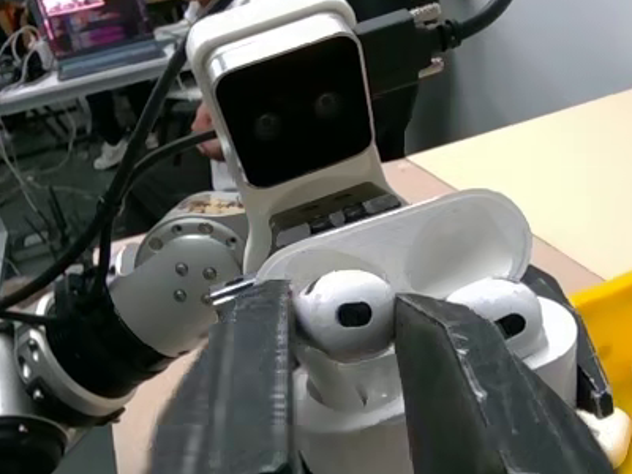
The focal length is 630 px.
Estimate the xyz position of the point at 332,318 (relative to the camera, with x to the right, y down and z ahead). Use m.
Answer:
(0.003, 0.013, 0.098)

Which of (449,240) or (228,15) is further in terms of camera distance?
(228,15)

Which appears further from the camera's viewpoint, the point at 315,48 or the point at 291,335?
the point at 315,48

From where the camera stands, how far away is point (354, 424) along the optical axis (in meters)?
0.117

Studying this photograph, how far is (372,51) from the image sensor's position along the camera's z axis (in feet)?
0.592

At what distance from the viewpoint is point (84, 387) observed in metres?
0.276

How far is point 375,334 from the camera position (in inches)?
3.95

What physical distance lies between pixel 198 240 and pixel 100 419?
112 mm

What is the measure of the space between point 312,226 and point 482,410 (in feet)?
0.399

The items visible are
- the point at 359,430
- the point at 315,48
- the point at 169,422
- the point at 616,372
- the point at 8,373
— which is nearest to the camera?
the point at 169,422

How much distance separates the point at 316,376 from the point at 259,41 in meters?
0.091

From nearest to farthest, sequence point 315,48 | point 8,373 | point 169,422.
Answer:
point 169,422
point 315,48
point 8,373

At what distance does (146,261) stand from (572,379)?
0.179 metres

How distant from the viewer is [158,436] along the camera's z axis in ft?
0.204

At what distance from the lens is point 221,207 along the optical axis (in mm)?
261

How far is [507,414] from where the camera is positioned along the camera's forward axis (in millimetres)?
67

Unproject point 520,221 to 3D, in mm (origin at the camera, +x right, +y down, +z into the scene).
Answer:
(41, -3, 126)

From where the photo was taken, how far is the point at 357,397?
0.118 m

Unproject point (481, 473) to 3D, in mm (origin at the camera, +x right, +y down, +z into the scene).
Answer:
(17, 24, 63)

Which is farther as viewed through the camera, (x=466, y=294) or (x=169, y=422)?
(x=466, y=294)

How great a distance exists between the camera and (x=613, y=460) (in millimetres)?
311

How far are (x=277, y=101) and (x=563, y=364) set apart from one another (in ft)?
0.316
